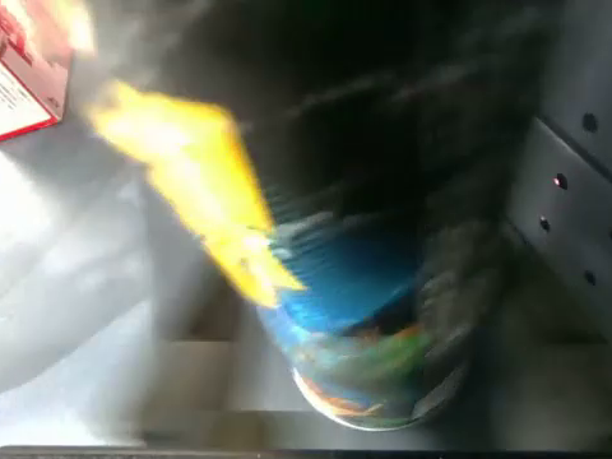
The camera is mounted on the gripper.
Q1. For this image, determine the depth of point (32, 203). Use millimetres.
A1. About 254 mm.

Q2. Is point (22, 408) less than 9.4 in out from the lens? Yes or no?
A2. Yes.

